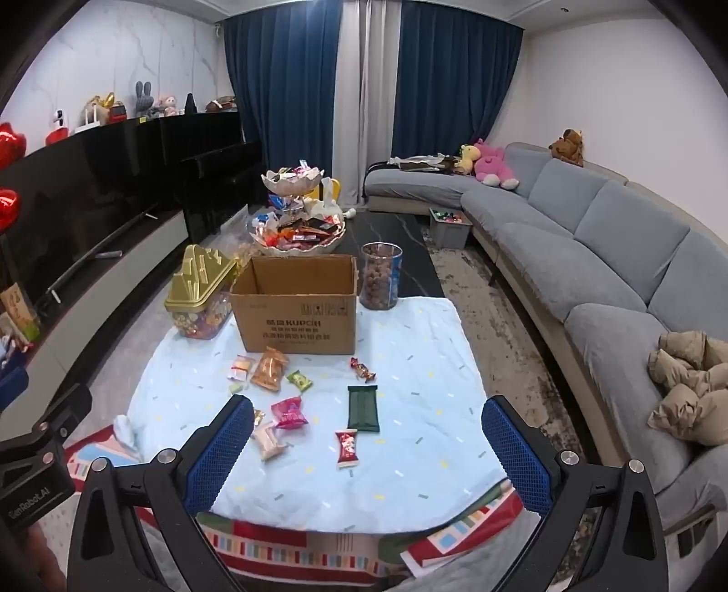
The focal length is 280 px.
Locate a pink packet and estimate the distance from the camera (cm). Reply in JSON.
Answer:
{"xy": [289, 413], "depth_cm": 41.4}

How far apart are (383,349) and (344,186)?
2452mm

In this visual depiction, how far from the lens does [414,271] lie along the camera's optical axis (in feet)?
2.80

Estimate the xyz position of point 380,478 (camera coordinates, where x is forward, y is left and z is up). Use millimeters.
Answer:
(366, -17, -244)

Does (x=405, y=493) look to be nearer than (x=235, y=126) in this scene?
Yes

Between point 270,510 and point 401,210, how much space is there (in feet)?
6.88

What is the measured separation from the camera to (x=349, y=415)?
0.45 meters

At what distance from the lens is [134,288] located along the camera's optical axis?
1163mm

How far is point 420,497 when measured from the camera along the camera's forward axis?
339 millimetres

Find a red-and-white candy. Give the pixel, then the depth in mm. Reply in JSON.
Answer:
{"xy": [347, 448], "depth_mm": 390}

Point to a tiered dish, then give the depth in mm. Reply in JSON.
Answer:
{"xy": [298, 232], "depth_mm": 747}

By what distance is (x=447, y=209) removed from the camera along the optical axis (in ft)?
6.62

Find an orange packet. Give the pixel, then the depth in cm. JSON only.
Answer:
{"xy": [270, 368], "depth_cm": 48.8}

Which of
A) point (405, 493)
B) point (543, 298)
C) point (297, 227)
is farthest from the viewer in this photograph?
point (543, 298)

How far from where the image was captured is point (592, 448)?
0.68m

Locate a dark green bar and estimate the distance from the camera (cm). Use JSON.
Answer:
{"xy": [362, 407], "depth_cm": 46.1}

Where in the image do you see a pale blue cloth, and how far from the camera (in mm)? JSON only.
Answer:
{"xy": [410, 346], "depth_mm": 589}

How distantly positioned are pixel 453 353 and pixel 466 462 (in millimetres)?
247

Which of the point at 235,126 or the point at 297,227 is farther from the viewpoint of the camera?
the point at 235,126

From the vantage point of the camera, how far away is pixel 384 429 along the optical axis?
43.6cm

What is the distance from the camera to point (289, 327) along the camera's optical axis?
0.51 meters

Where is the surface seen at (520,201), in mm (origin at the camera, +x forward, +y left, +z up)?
(1792, -1160, 852)

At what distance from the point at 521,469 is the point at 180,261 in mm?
2162
